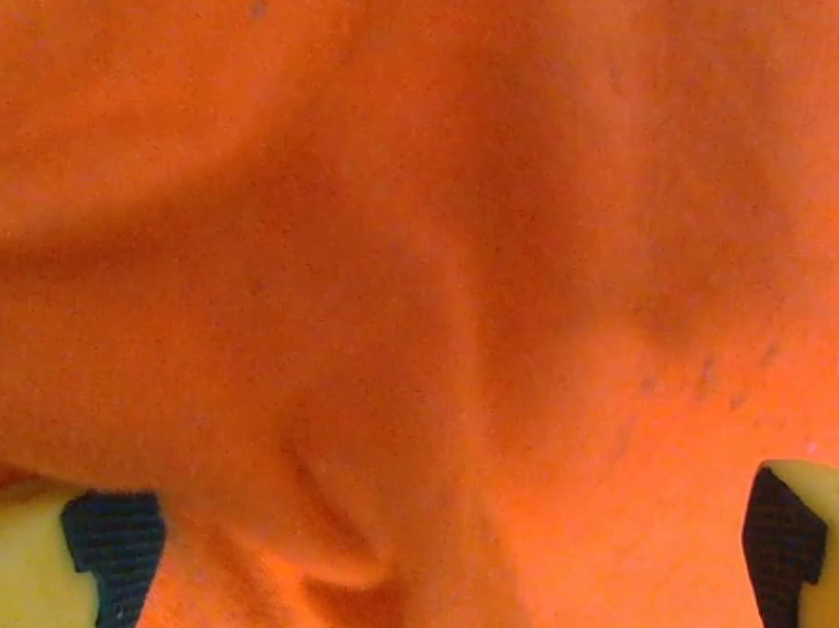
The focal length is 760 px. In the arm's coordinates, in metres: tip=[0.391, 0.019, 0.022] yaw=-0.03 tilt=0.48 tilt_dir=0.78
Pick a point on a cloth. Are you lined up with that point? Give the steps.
Cloth: at (470, 234)
Spot straight below the gripper: (419, 462)
Gap right in the picture ≈ 0.008 m
Gap up in the picture ≈ 0.031 m
Picture right, in the arm's axes = (cos(yaw), sin(yaw)) = (cos(-0.03), sin(-0.03)) = (1.000, -0.030)
Picture up, in the arm's axes = (-sin(yaw), cos(yaw)) = (0.030, 1.000)
Move = gap right × picture right + gap up × picture up = 0.008 × (1.000, -0.030) + 0.031 × (0.030, 1.000) = (0.009, 0.031) m
Goal = tip + move = (0.391, 0.019) + (0.009, 0.031) = (0.400, 0.050) m
Distance to move = √(0.009² + 0.031²) = 0.032 m
Lined up (within 0.02 m)? 0.032 ≥ 0.02, so no
